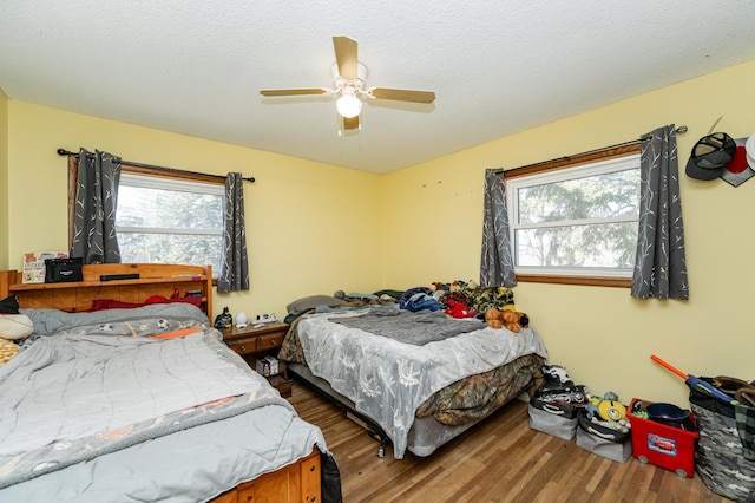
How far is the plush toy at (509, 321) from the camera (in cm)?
259.2
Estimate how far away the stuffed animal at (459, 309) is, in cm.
293.8
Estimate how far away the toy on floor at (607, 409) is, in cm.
213.7
